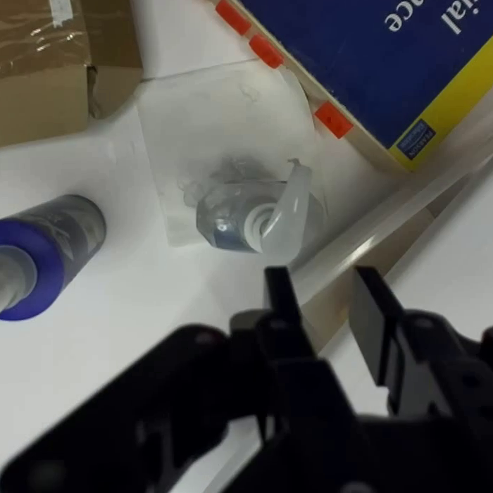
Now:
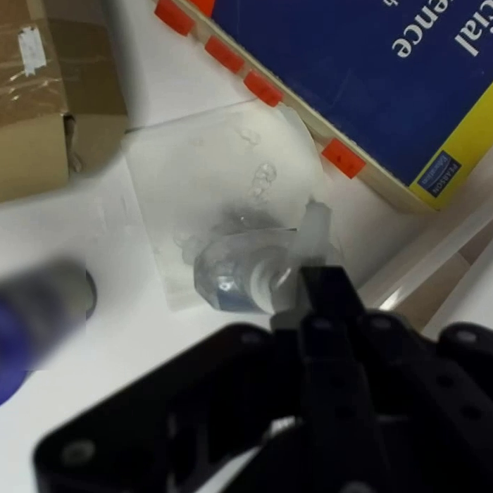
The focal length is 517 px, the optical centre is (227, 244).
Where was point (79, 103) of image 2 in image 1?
[101, 55]
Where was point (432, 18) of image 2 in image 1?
out of view
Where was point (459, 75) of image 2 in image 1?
[441, 51]
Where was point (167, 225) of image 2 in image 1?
[172, 170]
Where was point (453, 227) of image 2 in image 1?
[423, 187]
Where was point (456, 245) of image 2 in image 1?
[421, 203]
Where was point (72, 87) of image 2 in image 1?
[95, 40]
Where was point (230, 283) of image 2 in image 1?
[227, 225]
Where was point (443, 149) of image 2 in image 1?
[421, 117]
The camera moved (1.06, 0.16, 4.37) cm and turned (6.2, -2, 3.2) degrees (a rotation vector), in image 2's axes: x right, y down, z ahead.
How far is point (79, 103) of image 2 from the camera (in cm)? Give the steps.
In image 1: (101, 55)
Lens distortion: small
Without the rotation = (101, 55) rotated by (-6.2, 2, -3.2) degrees = (115, 124)
Shift in x = 115 - 79 = 36 px
Pixels from centre = 115 - 227 = -112 px
Depth = (focal length * move right - pixels from centre * move ahead) / shift = (517 * 1.06 - (-112) * 4.37) / 36 = (548.02 - (-489.44)) / 36 = 1037.46 / 36 = 28.8 cm
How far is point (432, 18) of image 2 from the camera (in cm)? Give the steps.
In image 1: out of view, so can't triangulate
Depth by eye: about 31.1 cm
